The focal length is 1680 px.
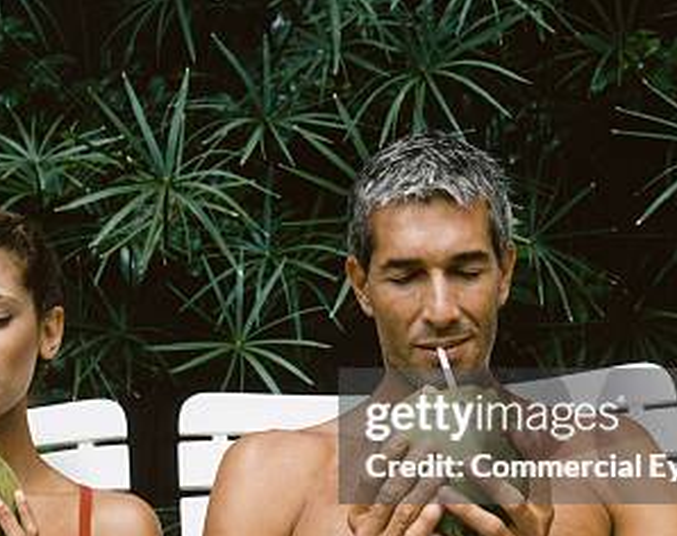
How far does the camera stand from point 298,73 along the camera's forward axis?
9.47ft

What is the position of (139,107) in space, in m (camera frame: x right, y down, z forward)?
(-0.34, -0.27, 2.83)

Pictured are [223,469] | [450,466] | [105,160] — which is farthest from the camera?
[105,160]

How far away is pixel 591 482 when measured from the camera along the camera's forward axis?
239 cm

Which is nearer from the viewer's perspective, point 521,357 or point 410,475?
point 410,475

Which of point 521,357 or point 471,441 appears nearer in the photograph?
point 471,441

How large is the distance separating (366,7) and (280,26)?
0.53 ft

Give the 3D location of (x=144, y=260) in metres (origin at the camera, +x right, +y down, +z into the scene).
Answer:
(-0.32, -0.01, 2.73)

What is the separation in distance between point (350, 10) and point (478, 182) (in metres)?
0.64

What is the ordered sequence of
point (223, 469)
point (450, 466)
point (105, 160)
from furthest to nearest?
point (105, 160), point (223, 469), point (450, 466)

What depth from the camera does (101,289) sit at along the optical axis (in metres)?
2.87

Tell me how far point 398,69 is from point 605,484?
844 millimetres

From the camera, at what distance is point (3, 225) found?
2371 mm

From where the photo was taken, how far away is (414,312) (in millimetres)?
2260

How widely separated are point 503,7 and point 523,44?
0.08m

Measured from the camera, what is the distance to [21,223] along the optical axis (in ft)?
7.87

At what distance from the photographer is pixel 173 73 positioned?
2945mm

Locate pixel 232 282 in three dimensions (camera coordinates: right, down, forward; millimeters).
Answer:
(-181, 25, 2880)

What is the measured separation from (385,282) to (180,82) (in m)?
0.80

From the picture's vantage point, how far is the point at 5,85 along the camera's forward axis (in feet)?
9.56

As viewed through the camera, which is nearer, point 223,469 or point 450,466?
point 450,466

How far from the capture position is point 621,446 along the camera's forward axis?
2.45 meters

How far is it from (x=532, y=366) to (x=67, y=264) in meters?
0.81
